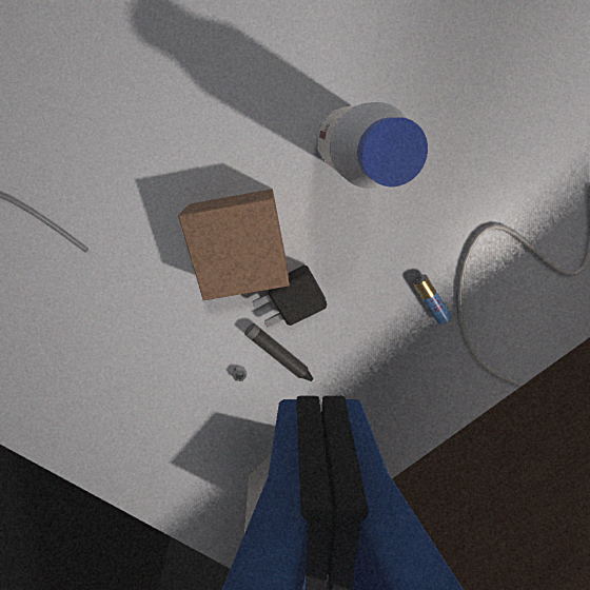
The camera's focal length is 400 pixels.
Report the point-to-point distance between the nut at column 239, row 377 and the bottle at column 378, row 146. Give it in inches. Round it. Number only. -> 11
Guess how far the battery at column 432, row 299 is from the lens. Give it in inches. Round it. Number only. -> 14
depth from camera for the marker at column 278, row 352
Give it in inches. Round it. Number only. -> 15
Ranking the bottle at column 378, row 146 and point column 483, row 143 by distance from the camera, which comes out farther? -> point column 483, row 143
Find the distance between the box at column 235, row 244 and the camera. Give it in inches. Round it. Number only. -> 12
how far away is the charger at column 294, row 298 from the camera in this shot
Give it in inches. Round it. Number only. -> 13
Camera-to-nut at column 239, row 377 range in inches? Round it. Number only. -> 16
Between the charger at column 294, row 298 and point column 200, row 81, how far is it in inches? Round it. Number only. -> 7
